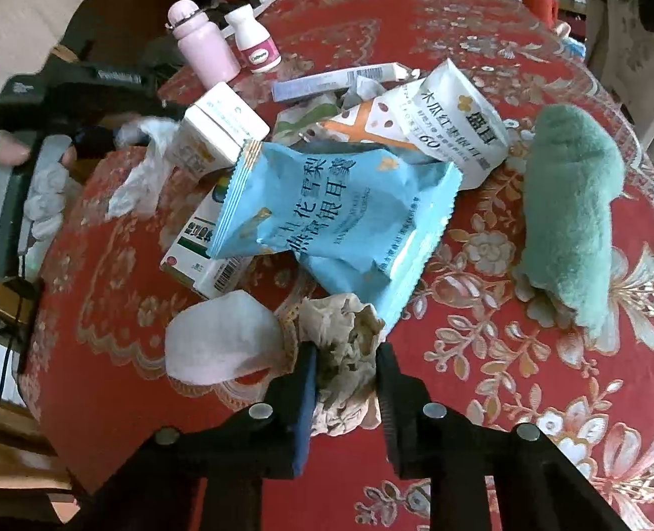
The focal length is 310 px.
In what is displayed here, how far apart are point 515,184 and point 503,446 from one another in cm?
19.9

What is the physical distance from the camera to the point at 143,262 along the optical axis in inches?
11.39

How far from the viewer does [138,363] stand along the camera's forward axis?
23.1 cm

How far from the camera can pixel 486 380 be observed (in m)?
0.147

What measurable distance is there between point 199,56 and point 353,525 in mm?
578

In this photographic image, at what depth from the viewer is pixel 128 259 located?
1.010ft

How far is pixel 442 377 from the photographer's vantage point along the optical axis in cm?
15.7

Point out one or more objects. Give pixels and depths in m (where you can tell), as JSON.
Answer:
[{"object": "blue packet", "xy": [337, 215]}, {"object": "crumpled paper wad", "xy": [342, 344], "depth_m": 0.116}]

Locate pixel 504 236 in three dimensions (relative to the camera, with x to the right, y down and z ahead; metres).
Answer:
(0.119, -0.021, 0.182)

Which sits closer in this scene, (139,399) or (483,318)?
(483,318)

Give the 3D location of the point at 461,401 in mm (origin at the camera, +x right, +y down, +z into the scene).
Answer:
(74, 75, 147)

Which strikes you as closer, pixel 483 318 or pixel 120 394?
pixel 483 318

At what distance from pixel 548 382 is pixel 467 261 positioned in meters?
0.093

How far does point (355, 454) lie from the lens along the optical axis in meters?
0.156

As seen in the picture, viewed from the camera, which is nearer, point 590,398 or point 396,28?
point 590,398

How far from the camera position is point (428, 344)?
0.169 m

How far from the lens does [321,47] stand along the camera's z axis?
0.440 metres

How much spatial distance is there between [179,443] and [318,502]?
13.3cm
